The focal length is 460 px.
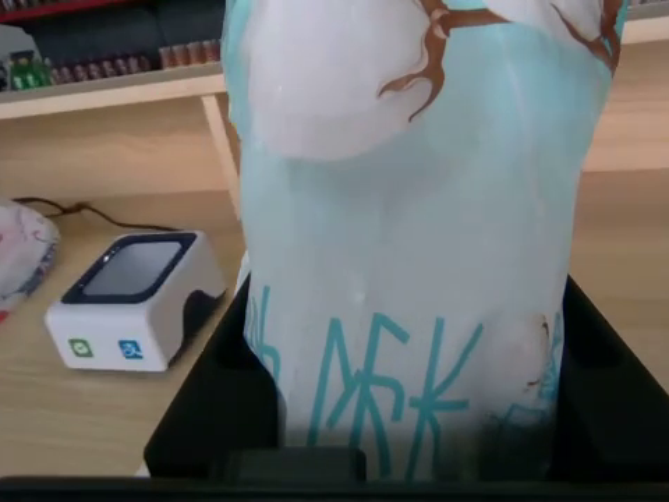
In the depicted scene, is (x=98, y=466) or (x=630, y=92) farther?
(x=630, y=92)

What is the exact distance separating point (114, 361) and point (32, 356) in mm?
116

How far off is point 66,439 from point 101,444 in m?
0.030

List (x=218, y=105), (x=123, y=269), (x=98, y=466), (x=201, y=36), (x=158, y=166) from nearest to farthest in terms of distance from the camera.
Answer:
(x=98, y=466) < (x=123, y=269) < (x=218, y=105) < (x=158, y=166) < (x=201, y=36)

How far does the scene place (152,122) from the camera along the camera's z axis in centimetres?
66.9

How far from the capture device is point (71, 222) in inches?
27.32

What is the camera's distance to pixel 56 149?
29.81 inches

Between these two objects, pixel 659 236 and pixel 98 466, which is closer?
pixel 98 466

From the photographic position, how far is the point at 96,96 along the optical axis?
0.575 m

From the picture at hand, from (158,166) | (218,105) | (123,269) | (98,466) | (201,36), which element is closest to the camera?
(98,466)

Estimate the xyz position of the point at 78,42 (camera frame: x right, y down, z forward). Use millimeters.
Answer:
(-1240, -1018, 2320)

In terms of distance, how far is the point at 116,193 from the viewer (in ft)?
2.506

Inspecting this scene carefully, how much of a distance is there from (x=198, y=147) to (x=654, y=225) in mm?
574

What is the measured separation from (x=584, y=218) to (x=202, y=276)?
0.375 metres

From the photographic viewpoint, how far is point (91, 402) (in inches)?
14.38

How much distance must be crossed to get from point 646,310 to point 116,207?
69.6 centimetres

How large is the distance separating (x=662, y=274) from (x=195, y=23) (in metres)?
2.307

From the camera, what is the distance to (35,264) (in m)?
0.557

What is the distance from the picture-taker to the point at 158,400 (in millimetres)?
349

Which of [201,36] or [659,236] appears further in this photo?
[201,36]

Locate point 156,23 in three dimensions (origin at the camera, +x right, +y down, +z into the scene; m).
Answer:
(-0.825, -1.069, 2.201)

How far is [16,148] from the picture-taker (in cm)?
78.2

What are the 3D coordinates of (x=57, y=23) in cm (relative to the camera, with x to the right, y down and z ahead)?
(-131.6, -109.2, 228.2)
